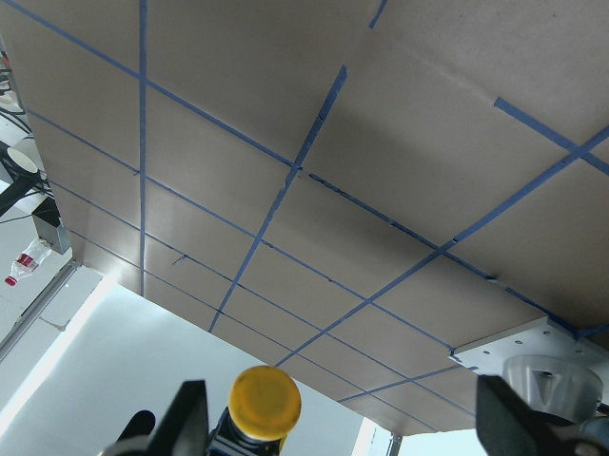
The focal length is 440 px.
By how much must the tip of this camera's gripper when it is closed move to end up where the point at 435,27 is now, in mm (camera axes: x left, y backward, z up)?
(-103, -234, 237)

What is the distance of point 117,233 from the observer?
1.075m

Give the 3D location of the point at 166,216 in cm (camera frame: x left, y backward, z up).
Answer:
(28.5, -90.0, 2.4)

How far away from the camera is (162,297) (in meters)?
1.336

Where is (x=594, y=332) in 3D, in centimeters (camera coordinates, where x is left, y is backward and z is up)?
(-42.0, -64.3, -15.4)

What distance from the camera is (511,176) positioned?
0.487 meters

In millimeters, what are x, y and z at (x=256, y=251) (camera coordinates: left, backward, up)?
(98, -864, -45)

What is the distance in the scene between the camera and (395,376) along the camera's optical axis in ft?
3.560

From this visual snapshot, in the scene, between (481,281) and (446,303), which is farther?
(446,303)

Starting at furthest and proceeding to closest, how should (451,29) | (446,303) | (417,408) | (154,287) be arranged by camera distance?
(154,287) → (417,408) → (446,303) → (451,29)

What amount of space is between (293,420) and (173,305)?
1.097m

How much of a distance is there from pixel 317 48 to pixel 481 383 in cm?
39.9

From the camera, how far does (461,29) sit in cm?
38.7

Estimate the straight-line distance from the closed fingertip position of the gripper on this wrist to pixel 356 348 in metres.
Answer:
0.916

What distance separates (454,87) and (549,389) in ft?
1.739

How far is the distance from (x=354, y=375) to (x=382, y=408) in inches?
8.73

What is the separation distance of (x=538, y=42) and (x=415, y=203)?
250 millimetres

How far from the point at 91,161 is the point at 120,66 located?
0.303 metres

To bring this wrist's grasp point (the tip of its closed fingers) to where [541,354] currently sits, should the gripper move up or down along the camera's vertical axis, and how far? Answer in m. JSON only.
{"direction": "down", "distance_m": 0.150}

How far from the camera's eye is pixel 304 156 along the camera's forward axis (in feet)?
1.955

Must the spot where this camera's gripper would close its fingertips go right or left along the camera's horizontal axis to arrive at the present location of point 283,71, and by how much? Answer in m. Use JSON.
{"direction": "left", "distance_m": 0.038}

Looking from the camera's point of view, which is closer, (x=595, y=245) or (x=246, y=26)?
(x=246, y=26)

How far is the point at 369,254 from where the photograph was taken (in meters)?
0.714

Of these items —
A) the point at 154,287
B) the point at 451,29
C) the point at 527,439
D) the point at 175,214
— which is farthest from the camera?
the point at 154,287

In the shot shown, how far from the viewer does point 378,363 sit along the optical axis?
106.2 cm

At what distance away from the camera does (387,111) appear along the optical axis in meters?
0.486

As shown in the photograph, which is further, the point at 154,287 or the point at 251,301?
the point at 154,287
